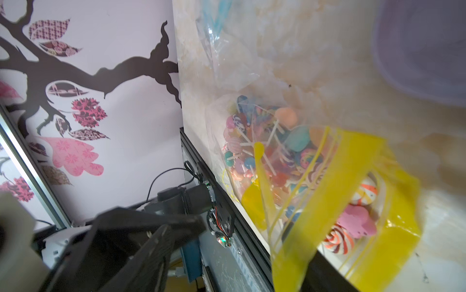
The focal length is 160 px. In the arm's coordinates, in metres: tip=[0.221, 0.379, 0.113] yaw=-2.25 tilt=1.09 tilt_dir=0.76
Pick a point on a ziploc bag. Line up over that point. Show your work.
Ziploc bag: at (300, 168)
Spot straight below the gripper: (335, 185)
Offset right in the picture ≈ -0.026 m
Offset up in the picture ≈ 0.005 m
Picture right, in the arm's axes = (cos(yaw), sin(yaw)) = (cos(-2.25), sin(-2.25)) = (-0.628, -0.778)
Picture up, in the arm's axes = (-sin(yaw), cos(yaw)) = (0.778, -0.628)
Move = offset right × picture right + offset up × picture up = -0.026 × (-0.628, -0.778) + 0.005 × (0.778, -0.628) = (0.020, 0.017) m
Target = tip + move = (0.221, 0.379) + (0.020, 0.017) = (0.241, 0.396) m
Length of the move = √(0.020² + 0.017²) = 0.026 m
Lined up to begin with (within 0.02 m)? 0.026 ≥ 0.02, so no
